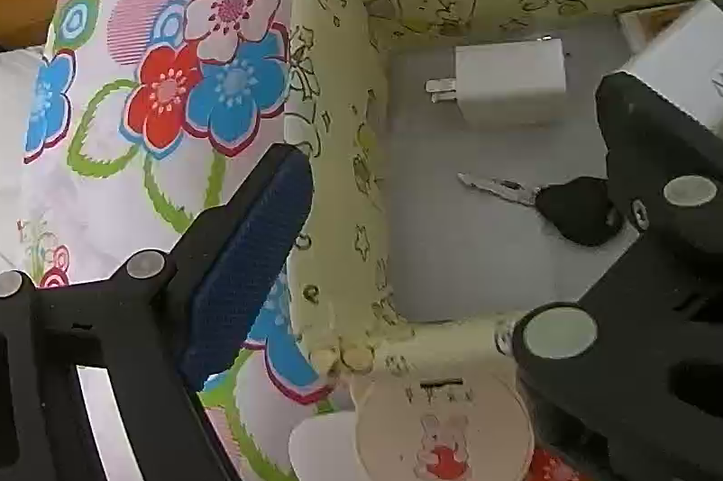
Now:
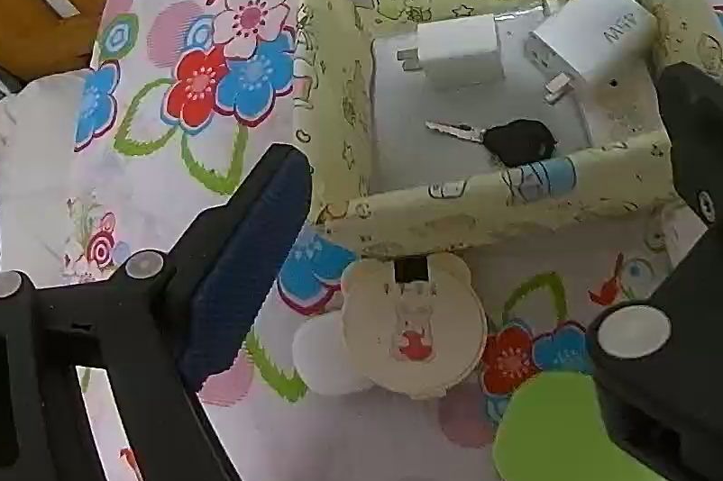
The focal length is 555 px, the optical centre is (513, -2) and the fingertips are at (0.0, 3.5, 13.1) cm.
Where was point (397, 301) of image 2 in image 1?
[424, 411]
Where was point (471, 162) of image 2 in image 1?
[523, 238]
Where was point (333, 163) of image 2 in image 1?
[341, 256]
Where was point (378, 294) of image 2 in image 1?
[399, 400]
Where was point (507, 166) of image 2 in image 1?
[568, 239]
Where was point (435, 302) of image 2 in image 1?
[472, 410]
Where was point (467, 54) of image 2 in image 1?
[523, 94]
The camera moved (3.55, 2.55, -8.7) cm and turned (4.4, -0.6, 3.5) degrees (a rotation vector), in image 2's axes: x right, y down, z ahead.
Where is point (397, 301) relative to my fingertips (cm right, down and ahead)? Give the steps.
Match in image 1: (424, 411)
Lens distortion: too large to triangulate
Depth by eye ≈ 25.0 cm
Right of the camera ≈ -5.9 cm
Down from the camera ≈ 15.6 cm
From the fingertips = (right, down, depth) - fingertips = (-5.9, 15.6, 25.0) - (0.0, 3.5, 13.1) = (-5.9, 12.1, 11.9) cm
Is that point where the fingertips would close? no
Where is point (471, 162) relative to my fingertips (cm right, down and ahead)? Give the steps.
Match in image 1: (523, 238)
Lens distortion: significant, but it mostly cancels in the depth
Without the rotation = (523, 238) rotated by (-4.4, 0.6, -3.5) degrees = (546, 289)
Shift in y = 289 - 162 = 127 px
Pixels from centre = 289 - (-2) = 291 px
Depth = (focal length * move down - pixels from centre * move ahead) / shift = (555 * 2.55 - 291 * (-8.7)) / 127 = (1415.25 - (-2531.7)) / 127 = 3946.95 / 127 = 31.1 cm
Right of the camera ≈ -2.4 cm
Down from the camera ≈ 9.5 cm
From the fingertips = (right, down, depth) - fingertips = (-2.4, 9.5, 31.1) - (0.0, 3.5, 13.1) = (-2.4, 6.0, 18.0) cm
Is that point where the fingertips would close? no
